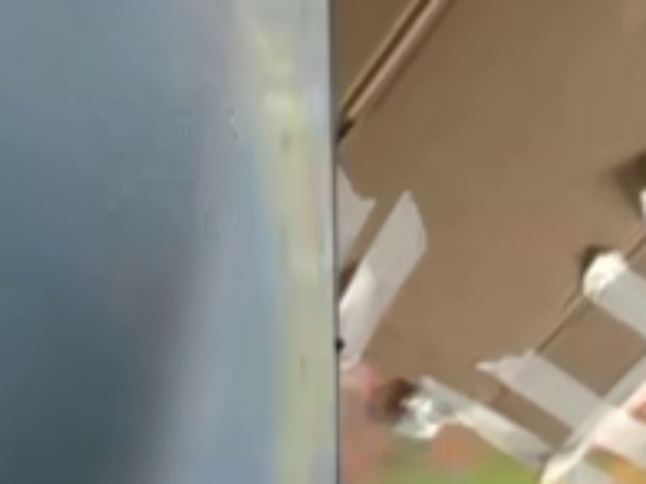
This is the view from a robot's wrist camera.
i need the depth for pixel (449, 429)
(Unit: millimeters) Approximately 1221 millimeters
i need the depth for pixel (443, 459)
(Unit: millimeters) Approximately 1247 millimeters
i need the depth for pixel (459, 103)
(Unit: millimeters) Approximately 998 millimeters
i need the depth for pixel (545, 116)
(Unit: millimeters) Approximately 1003 millimeters
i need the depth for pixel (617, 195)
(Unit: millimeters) Approximately 1049 millimeters
